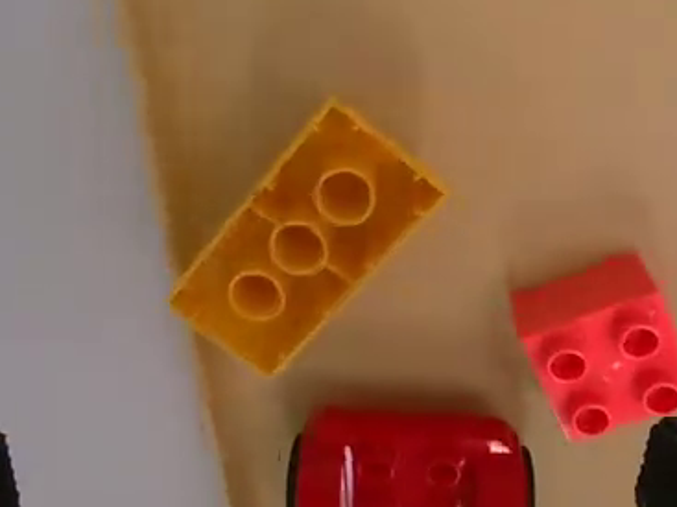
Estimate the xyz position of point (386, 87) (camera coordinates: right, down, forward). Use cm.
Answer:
(1.1, -3.9, 16.7)

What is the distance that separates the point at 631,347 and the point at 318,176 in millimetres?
82

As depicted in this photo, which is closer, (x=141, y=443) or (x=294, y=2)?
(x=294, y=2)

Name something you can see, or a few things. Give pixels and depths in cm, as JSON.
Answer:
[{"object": "orange-yellow brick", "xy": [308, 238], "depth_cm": 16.4}]

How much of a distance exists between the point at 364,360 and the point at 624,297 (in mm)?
71

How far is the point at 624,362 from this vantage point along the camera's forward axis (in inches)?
6.65

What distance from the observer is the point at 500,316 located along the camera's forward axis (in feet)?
0.627

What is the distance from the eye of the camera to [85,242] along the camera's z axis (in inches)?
7.77

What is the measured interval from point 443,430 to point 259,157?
0.288ft

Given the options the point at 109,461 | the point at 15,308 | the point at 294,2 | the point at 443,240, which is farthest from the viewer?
the point at 109,461

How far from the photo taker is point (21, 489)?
0.244 metres

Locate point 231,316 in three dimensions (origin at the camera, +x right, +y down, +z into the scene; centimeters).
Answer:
(-2.6, 1.5, 17.5)

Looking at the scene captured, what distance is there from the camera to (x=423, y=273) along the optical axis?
18.8 centimetres

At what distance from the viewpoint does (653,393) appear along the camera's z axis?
17.2cm

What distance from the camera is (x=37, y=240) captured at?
0.653 feet

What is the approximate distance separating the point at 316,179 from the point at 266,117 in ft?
0.086

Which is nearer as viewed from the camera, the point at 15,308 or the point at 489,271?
the point at 489,271

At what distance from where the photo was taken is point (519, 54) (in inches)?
6.31
